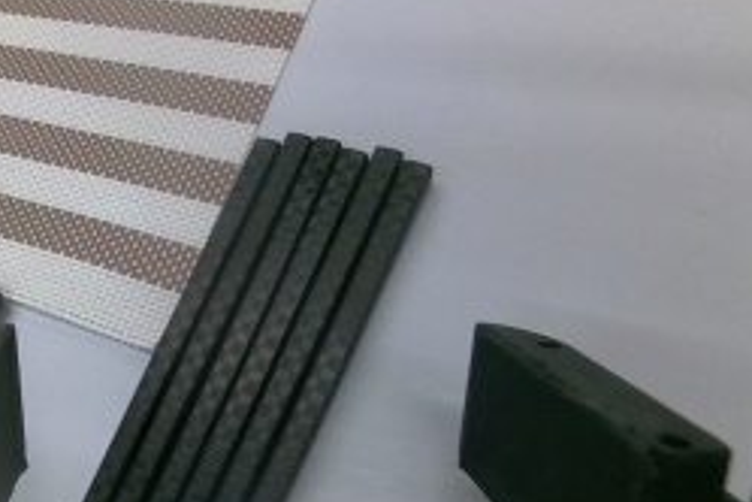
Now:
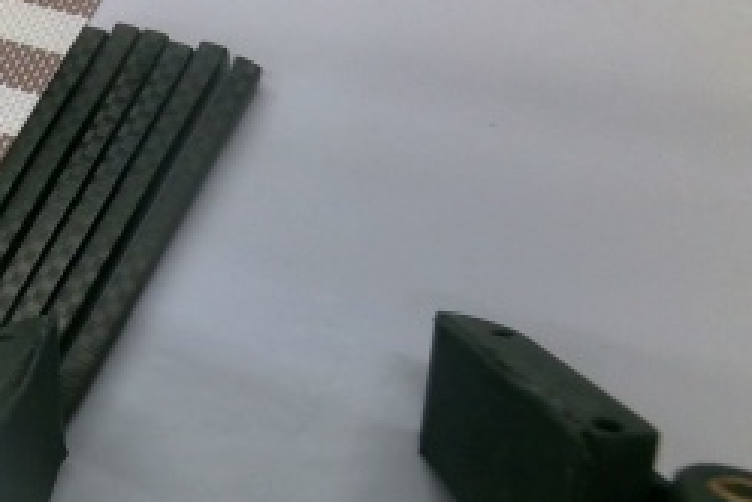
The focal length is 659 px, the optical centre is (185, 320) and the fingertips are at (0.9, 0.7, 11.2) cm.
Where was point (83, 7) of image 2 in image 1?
[251, 114]
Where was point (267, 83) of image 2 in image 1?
[439, 180]
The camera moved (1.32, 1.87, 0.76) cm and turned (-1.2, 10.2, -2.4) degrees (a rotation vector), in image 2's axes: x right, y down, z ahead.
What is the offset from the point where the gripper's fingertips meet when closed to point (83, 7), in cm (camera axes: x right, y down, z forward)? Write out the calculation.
Match in image 1: (251, 114)
Lens distortion: small
Corrected for the turn = (251, 114) rotated by (1.2, -10.2, 2.4) degrees = (142, 100)
Parallax in y = 100 − 7 = 93 px
Pixels from centre = 100 − 320 = -220 px
Depth = (focal length × move down − pixels from centre × move ahead) ÷ parallax = (659 × 1.87 − (-220) × 0.76) ÷ 93 = (1232.33 − (-167.2)) ÷ 93 = 1399.53 ÷ 93 = 15.0 cm
Right of the camera = (x − centre x) × depth ÷ focal length = (83 − 185) × 15.0 ÷ 659 = -2.3 cm
Down from the camera = (y − centre y) × depth ÷ focal length = (7 − 320) × 15.0 ÷ 659 = -7.1 cm
Offset = (right, down, depth) − fingertips = (-2.3, -7.1, 15.0) − (0.9, 0.7, 11.2) = (-3.2, -7.8, 3.8) cm
Would closing now pinch that exact spot? no
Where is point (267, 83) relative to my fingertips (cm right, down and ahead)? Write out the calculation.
Match in image 1: (439, 180)
Lens distortion: small
Corrected for the turn = (439, 180) rotated by (1.2, -10.2, 2.4) degrees = (318, 181)
Parallax in y = 181 − 83 = 98 px
Pixels from centre = 181 − 320 = -139 px
Depth = (focal length × move down − pixels from centre × move ahead) ÷ parallax = (659 × 1.87 − (-139) × 0.76) ÷ 98 = (1232.33 − (-105.64)) ÷ 98 = 1337.97 ÷ 98 = 13.7 cm
Right of the camera = (x − centre x) × depth ÷ focal length = (267 − 185) × 13.7 ÷ 659 = 1.7 cm
Down from the camera = (y − centre y) × depth ÷ focal length = (83 − 320) × 13.7 ÷ 659 = -4.9 cm
Offset = (right, down, depth) − fingertips = (1.7, -4.9, 13.7) − (0.9, 0.7, 11.2) = (0.8, -5.6, 2.5) cm
Would closing now pinch that exact spot? no
